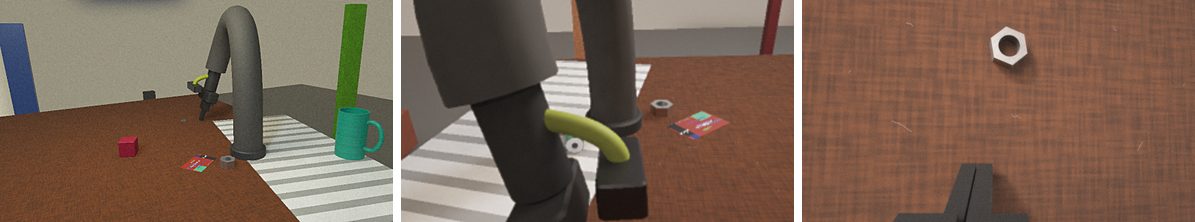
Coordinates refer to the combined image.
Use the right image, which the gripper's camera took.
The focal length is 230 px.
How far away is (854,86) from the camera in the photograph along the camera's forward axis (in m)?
0.107

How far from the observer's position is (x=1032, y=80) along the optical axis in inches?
4.65

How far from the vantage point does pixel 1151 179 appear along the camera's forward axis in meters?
0.123

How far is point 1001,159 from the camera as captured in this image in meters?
0.114

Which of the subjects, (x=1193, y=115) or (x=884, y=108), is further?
(x=1193, y=115)

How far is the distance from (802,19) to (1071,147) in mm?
141

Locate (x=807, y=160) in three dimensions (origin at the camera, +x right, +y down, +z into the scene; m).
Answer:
(-0.084, 0.022, 0.103)

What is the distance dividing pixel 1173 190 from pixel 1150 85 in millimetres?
58

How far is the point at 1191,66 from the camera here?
0.428 ft

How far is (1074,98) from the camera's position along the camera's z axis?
12.0 centimetres

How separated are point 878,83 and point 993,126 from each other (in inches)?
2.26

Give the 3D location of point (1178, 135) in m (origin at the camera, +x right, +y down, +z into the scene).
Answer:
(0.098, 0.014, 0.127)

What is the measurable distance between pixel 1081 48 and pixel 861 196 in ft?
0.423

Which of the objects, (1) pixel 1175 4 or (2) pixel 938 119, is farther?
(1) pixel 1175 4

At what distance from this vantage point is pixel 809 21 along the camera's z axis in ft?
0.349

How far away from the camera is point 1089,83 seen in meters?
0.122

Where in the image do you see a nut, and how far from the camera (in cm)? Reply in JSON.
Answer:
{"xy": [1014, 40], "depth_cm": 11.3}
